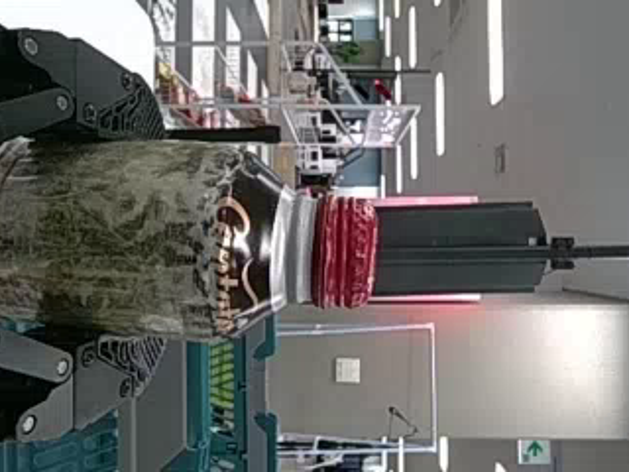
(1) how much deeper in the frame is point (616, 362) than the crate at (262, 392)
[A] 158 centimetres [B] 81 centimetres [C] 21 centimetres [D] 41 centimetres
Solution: A
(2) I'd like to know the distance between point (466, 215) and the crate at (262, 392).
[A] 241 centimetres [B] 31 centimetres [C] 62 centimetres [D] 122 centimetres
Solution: D
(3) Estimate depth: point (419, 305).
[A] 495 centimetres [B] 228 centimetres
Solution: B
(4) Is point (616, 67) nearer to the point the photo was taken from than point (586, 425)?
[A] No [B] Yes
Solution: A
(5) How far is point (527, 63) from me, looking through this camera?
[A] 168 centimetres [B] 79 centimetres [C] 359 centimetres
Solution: C
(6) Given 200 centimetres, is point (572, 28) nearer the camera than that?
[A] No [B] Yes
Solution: A
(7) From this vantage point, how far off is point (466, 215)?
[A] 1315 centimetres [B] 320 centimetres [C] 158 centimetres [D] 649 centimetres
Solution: C
